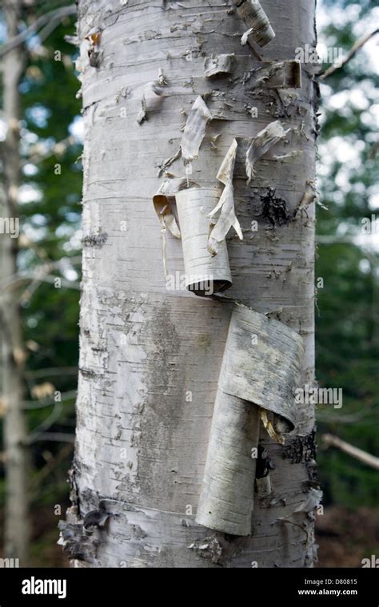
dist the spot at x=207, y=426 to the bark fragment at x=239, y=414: 4.6cm.
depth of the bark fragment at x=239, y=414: 91.7cm.
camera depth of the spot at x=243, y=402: 91.6cm.
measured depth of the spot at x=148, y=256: 96.1cm.
